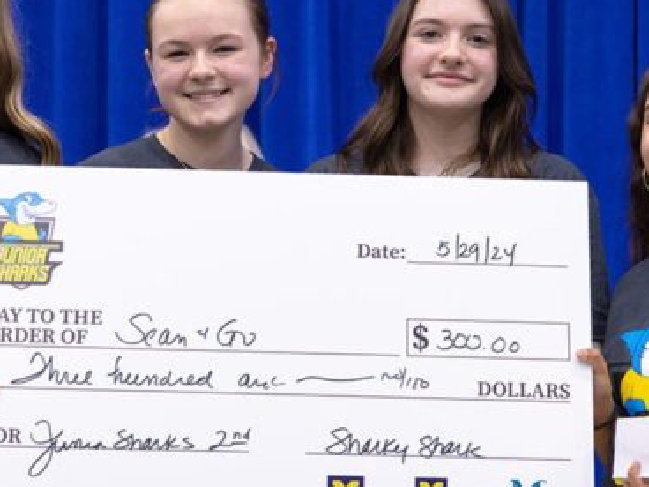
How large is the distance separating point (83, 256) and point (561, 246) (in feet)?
2.60

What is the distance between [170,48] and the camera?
189cm

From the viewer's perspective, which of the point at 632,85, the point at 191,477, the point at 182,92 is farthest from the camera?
the point at 632,85

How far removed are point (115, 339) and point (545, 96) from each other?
2.17m

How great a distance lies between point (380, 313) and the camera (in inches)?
65.7

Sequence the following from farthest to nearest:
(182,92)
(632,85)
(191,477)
(632,85), (182,92), (191,477)

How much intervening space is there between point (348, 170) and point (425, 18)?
324 mm

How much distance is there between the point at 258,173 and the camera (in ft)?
5.60

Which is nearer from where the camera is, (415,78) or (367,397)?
(367,397)

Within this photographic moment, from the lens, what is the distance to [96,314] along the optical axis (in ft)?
5.33

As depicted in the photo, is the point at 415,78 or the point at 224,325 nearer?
the point at 224,325

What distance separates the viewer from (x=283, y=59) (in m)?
3.33

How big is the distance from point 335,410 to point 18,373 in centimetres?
51

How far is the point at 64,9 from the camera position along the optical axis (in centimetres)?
328

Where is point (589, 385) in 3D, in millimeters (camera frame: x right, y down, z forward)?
(433, 233, 1669)

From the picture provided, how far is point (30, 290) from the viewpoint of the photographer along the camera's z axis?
5.27 ft

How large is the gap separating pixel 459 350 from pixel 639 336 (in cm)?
38

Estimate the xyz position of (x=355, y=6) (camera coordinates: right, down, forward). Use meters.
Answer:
(0.10, -0.78, 3.36)

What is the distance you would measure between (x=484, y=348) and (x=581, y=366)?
16cm

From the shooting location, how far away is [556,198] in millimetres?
1724

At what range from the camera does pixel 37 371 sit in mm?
1589

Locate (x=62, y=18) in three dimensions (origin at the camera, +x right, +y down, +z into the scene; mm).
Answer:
(-852, -730, 3272)
